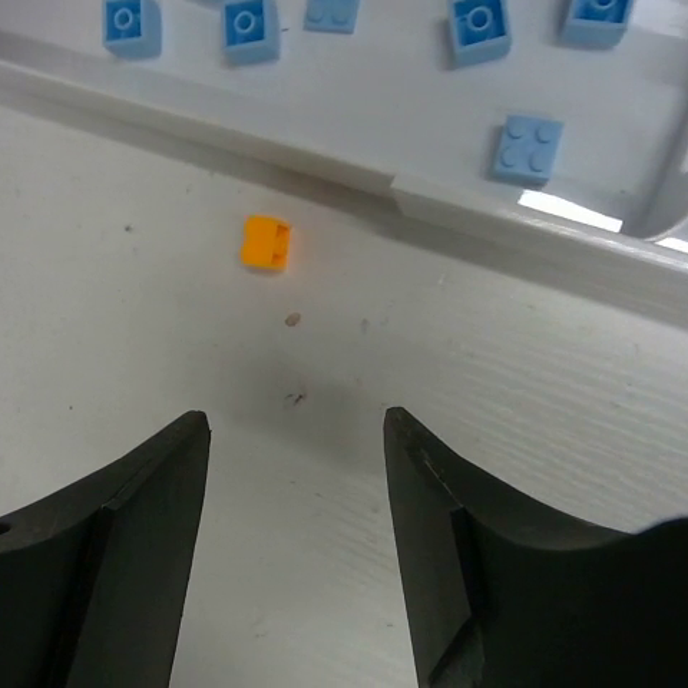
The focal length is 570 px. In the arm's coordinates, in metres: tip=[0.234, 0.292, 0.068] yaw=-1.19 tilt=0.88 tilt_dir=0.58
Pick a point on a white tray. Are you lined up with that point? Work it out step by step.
White tray: at (367, 111)
Where the gripper would land if it went straight down: (332, 402)
Offset right in the picture ≈ 0.015 m
Offset up in the picture ≈ 0.094 m
Picture right, in the arm's axes = (cos(yaw), sin(yaw)) = (cos(-1.19), sin(-1.19)) = (0.372, -0.928)
Picture up, in the arm's axes = (-sin(yaw), cos(yaw)) = (0.928, 0.372)
Move = offset right × picture right + offset up × picture up = 0.015 × (0.372, -0.928) + 0.094 × (0.928, 0.372) = (0.093, 0.021) m
Target = tip + move = (0.234, 0.292) + (0.093, 0.021) = (0.327, 0.313) m
Length of the move = √(0.093² + 0.021²) = 0.095 m
Lined up (within 0.02 m)? 0.095 ≥ 0.02, so no
